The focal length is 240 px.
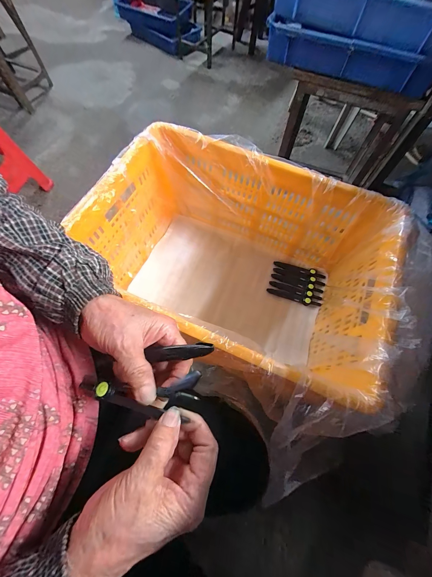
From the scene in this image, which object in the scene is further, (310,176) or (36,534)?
(310,176)

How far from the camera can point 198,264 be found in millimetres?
611

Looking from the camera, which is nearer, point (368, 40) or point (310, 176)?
point (310, 176)

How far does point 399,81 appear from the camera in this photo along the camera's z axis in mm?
573

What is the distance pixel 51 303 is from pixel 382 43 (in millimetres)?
878

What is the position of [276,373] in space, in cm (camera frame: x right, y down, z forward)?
(7.2, 10.2, 28.5)

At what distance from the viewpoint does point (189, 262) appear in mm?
609

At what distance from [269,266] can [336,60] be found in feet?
1.74

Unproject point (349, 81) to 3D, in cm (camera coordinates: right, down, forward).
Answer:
(34.7, -53.7, 61.7)

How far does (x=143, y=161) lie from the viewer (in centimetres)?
44.2

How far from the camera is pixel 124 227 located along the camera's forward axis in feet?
1.56

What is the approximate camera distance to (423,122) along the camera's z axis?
603 millimetres

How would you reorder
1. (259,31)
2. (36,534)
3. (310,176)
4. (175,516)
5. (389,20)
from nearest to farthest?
(175,516) → (36,534) → (310,176) → (389,20) → (259,31)

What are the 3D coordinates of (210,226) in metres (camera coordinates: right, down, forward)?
(-0.015, -0.167, 0.640)

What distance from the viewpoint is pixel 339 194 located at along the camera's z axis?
417mm

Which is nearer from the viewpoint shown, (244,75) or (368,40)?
(368,40)

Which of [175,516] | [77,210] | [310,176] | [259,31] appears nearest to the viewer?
[175,516]

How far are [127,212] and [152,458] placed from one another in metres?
0.42

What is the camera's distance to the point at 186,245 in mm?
619

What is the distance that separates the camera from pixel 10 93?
1351 millimetres

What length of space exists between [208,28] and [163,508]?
2571 mm

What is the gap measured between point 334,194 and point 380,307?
0.700ft

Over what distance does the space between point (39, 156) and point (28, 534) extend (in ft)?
4.88
